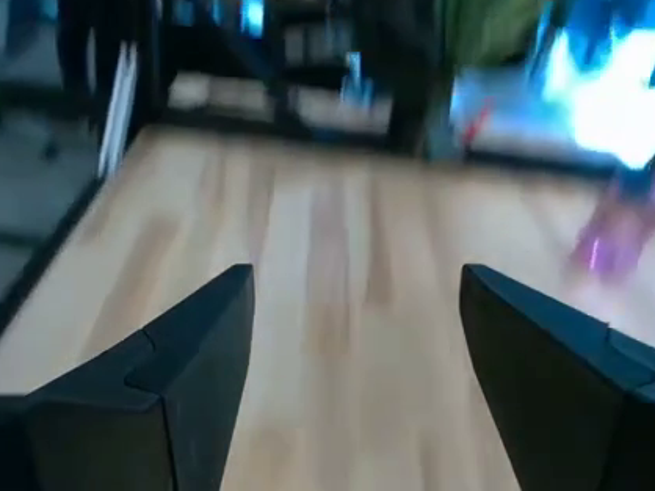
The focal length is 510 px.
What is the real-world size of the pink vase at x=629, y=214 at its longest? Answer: Probably 4.9 in.
